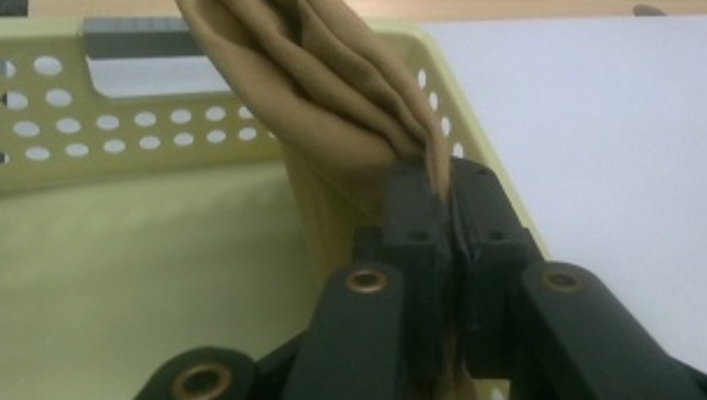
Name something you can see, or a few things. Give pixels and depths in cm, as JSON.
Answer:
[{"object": "tan cloth", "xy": [289, 40], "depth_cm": 12.4}, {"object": "basket", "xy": [22, 101], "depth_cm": 20.4}]

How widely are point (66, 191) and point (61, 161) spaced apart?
0.015 metres

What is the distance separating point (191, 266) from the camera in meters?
0.232

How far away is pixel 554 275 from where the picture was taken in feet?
0.239

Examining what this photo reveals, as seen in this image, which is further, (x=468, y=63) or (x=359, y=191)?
(x=468, y=63)

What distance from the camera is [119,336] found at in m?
0.211

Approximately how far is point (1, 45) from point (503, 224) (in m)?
0.191

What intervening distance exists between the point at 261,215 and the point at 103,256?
70 mm

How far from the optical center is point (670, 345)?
0.260 metres

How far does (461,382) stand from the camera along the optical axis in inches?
3.46

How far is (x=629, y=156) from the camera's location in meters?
0.334

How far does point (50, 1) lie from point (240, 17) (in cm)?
28.6

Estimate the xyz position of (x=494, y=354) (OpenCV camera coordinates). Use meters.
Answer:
(0.023, 0.025, 0.082)

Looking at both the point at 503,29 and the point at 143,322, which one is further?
the point at 503,29

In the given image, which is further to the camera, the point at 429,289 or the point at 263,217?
the point at 263,217

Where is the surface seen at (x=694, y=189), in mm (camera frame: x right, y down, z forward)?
(233, -7, 329)

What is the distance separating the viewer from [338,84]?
0.121 m

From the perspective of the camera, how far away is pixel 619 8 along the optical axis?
19.29 inches
